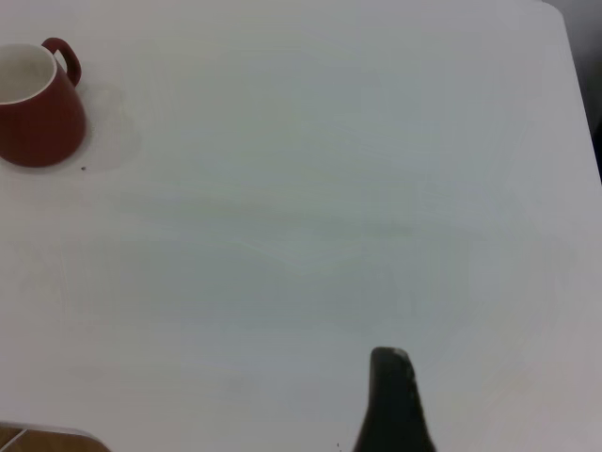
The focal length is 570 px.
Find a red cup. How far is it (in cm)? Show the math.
Location: (42, 117)
Endpoints: (42, 43), (42, 166)
Size in the image = 166 - 43 = 123 px
Real size ~ 11.2 cm
Depth = focal length * real size / size in the image = 570 * 11.2 / 123 = 51.9 cm
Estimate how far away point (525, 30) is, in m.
0.681
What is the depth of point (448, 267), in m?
0.523
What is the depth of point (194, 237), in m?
0.530
